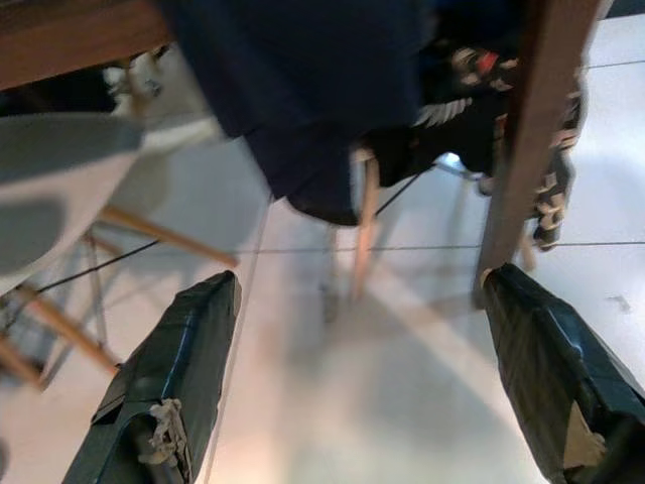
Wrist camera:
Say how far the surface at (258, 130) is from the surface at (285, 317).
58.4 centimetres
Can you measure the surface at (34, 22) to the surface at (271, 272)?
65.9 centimetres
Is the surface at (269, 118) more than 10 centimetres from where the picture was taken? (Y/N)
Y
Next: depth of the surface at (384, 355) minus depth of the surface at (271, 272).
-13.2 centimetres
